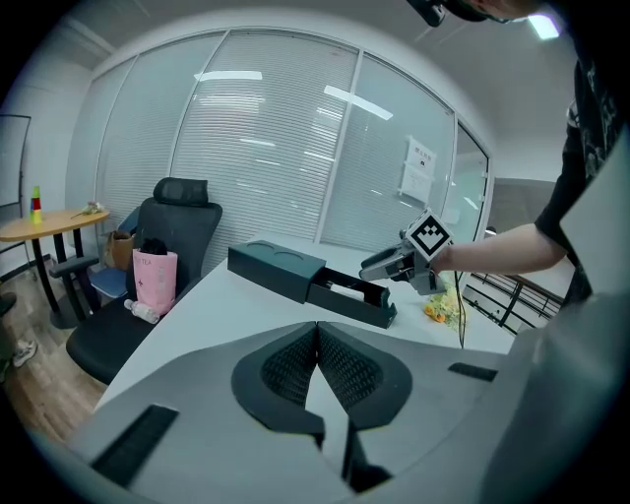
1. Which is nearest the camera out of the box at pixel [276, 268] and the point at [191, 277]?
box at pixel [276, 268]
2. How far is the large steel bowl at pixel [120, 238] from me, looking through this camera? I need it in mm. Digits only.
no large steel bowl visible
